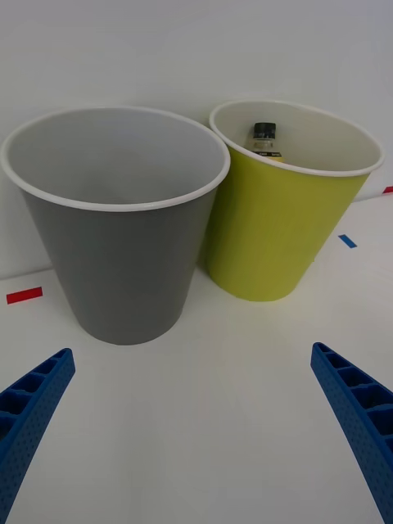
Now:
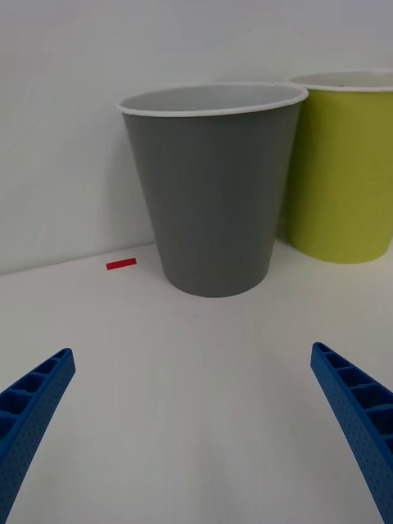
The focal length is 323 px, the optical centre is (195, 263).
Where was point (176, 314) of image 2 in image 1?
[84, 369]
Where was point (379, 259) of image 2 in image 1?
[288, 297]
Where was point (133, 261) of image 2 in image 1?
[39, 292]
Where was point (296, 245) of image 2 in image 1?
[214, 278]
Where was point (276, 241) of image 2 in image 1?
[195, 271]
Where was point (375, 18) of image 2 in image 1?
[308, 50]
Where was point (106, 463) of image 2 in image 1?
out of view
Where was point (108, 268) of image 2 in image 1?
[9, 301]
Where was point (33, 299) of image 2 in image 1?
out of view
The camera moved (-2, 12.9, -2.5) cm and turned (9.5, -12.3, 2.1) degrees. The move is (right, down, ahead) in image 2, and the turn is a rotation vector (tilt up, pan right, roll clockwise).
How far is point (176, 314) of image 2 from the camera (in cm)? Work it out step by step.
Same point in image 1: (84, 369)
Lens distortion: small
Without the rotation = (84, 369) rotated by (-9.5, 12.3, -2.1) degrees = (157, 428)
Parallax in y = 428 − 314 = 114 px
Pixels from centre = 428 − 263 = 165 px
Depth = (focal length × move down − pixels from centre × move ahead) / parallax = (323 × 12.9 − 165 × (-2.5)) / 114 = (4166.7 − (-412.5)) / 114 = 4579.2 / 114 = 40.2 cm
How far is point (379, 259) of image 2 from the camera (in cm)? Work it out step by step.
Same point in image 1: (288, 297)
Lens distortion: small
Without the rotation = (288, 297) rotated by (-9.5, 12.3, -2.1) degrees = (377, 353)
Parallax in y = 353 − 259 = 94 px
Pixels from centre = 353 − 263 = 90 px
Depth = (focal length × move down − pixels from centre × move ahead) / parallax = (323 × 12.9 − 90 × (-2.5)) / 94 = (4166.7 − (-225)) / 94 = 4391.7 / 94 = 46.7 cm
